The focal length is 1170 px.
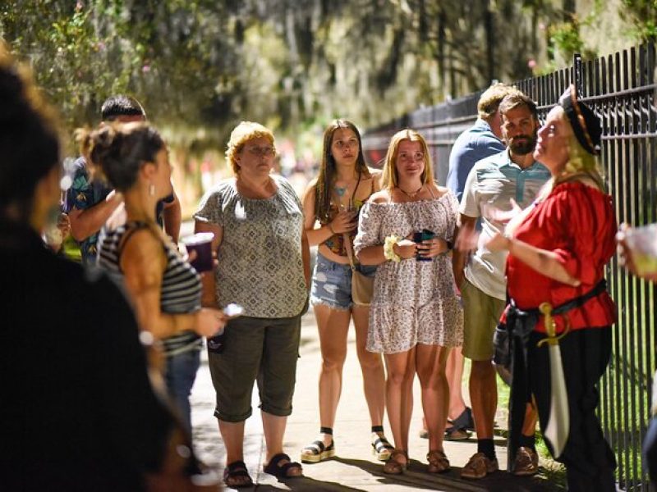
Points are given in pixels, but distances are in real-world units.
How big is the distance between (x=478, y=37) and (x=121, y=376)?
61.9ft

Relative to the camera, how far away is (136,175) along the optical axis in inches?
164

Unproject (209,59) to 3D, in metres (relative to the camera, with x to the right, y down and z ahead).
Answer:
(-2.29, -3.61, 22.61)

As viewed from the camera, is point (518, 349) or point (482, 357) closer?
point (518, 349)

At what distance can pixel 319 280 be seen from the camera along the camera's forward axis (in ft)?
23.5

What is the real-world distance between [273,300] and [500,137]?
1869 mm

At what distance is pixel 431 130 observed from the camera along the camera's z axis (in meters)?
13.7

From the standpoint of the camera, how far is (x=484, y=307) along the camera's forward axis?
645 centimetres

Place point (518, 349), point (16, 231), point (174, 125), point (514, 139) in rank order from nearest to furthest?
1. point (16, 231)
2. point (518, 349)
3. point (514, 139)
4. point (174, 125)

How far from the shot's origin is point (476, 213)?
20.7 ft

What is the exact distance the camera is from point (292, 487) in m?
6.43

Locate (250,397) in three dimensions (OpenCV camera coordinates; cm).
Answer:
(-44, 84, 652)

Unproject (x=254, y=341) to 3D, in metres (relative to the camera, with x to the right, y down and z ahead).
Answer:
(-0.41, 0.52, 6.41)

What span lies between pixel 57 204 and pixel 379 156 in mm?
19148

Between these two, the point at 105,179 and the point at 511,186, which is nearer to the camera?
the point at 105,179

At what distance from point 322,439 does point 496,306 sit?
143cm

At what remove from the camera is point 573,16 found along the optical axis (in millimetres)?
14844

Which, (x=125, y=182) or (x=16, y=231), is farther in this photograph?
(x=125, y=182)

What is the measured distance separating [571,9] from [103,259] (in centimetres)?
1436

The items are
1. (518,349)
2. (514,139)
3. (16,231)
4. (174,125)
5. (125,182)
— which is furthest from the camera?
(174,125)

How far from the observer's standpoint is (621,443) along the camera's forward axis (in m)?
5.66

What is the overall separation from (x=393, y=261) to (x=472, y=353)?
0.67 meters

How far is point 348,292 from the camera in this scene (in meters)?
7.06
